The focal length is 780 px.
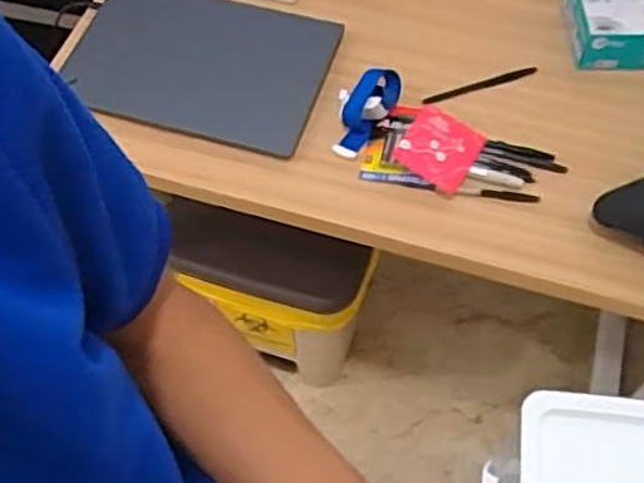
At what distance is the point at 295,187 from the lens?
842 millimetres

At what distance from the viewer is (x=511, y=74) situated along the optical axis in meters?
0.924

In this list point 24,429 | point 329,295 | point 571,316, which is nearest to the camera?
point 24,429

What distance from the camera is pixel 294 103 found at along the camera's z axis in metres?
0.974

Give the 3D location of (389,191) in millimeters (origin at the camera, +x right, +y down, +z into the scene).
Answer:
(74, -55, 846)

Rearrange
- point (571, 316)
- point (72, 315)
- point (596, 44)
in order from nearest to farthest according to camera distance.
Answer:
point (72, 315), point (596, 44), point (571, 316)

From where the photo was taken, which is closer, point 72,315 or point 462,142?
point 72,315

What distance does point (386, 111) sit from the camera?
34.11 inches

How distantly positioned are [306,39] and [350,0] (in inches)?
3.50

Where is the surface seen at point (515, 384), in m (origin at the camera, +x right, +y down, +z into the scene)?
(0.355, 0.262, 1.450)

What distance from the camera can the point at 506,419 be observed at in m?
1.418

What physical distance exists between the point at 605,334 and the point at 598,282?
71.8cm

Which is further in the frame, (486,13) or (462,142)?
(486,13)

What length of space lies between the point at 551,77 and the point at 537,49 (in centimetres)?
4.3

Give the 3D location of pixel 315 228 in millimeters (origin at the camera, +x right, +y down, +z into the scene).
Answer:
(-7, -14, 838)

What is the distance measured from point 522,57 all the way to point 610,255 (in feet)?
0.903

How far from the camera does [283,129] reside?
0.984 meters

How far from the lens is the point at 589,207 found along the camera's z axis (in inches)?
32.39

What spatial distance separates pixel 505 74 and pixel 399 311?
2.360ft

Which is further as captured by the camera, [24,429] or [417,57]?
[417,57]

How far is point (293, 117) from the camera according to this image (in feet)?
3.199

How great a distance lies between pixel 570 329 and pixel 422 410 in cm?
32.0

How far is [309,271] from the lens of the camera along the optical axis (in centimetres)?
110.5
